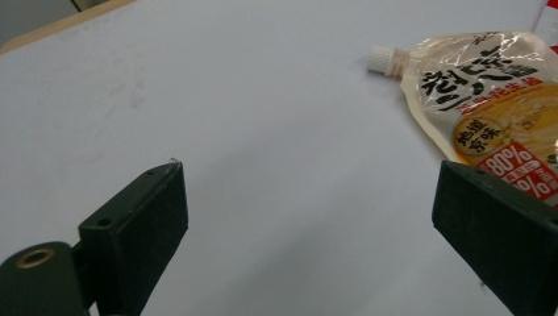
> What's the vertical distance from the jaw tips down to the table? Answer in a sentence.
The drop is 5.2 centimeters.
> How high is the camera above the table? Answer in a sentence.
It's 15.0 centimeters up.
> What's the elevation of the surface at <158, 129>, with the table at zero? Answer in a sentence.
It's 0.0 centimeters up.
